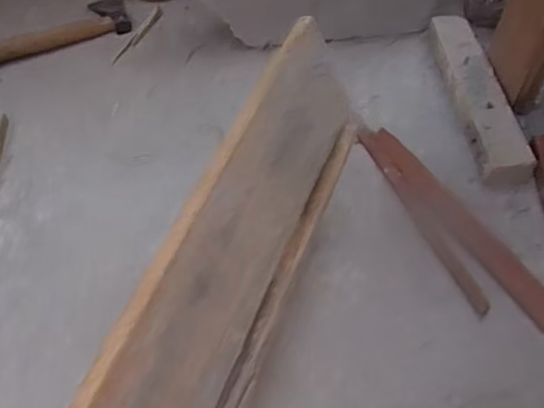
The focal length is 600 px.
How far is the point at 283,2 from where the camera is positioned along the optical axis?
0.854 m

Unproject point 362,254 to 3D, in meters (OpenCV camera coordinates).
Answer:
(0.107, 0.059, 0.738)

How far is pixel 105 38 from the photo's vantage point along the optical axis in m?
0.932

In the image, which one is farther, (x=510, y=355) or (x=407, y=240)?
(x=407, y=240)

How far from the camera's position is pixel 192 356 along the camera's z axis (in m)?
0.480

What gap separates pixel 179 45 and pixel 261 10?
15.0 centimetres

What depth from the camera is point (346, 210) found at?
76.6 cm

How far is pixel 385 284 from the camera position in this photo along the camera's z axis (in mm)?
719

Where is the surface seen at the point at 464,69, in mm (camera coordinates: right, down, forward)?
(268, -190, 855)

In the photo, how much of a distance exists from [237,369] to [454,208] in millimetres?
370

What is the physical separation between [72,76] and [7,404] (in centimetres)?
47.4

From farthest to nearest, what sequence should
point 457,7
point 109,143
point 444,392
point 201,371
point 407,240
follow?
point 457,7
point 109,143
point 407,240
point 444,392
point 201,371

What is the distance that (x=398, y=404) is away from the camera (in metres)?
0.647

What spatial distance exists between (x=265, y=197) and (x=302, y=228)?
8.5 cm

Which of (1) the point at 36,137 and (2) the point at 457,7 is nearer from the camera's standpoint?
(1) the point at 36,137

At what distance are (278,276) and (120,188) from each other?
317 millimetres

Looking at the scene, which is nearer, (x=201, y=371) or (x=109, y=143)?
(x=201, y=371)

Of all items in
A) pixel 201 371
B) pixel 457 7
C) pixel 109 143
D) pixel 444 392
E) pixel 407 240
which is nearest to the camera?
pixel 201 371

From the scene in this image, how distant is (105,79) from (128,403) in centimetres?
58.6

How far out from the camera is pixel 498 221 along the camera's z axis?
2.536 ft

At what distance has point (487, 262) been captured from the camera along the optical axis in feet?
2.385

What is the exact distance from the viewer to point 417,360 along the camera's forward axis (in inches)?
26.59

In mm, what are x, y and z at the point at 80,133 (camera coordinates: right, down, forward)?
(-273, -100, 839)
